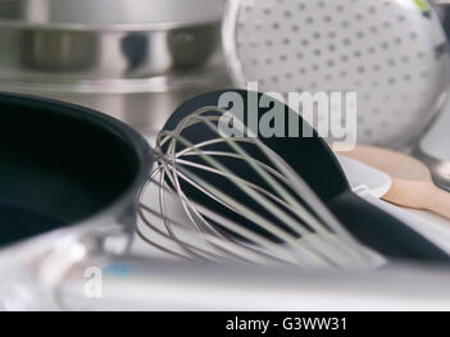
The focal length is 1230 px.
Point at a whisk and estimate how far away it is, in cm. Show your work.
Position in the image: (240, 201)
Edges: (158, 163), (376, 265)
Span in pixels = √((376 - 158)² + (265 - 163)²) = 241 px
Real span ≈ 10.0 cm
Distance = focal length × real span / span in pixels = 1230 × 10.0 / 241 = 51.0 cm
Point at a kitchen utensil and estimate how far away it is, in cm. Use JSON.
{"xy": [355, 53], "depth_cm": 60.9}
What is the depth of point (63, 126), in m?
0.473
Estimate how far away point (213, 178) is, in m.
0.532
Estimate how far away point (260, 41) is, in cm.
61.0
